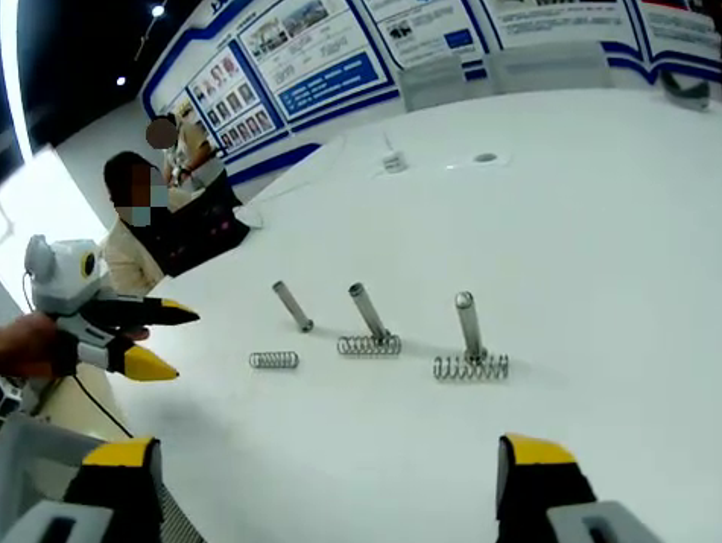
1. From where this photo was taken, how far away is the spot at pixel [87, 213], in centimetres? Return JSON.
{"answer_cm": 301.3}
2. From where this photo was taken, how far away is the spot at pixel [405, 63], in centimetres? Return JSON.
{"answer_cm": 190.2}
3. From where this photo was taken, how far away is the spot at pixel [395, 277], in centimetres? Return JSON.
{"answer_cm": 32.5}
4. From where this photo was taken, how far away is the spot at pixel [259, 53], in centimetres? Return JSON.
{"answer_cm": 229.2}
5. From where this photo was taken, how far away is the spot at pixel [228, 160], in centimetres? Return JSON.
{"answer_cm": 349.0}
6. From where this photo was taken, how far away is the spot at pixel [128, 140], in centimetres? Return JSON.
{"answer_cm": 344.5}
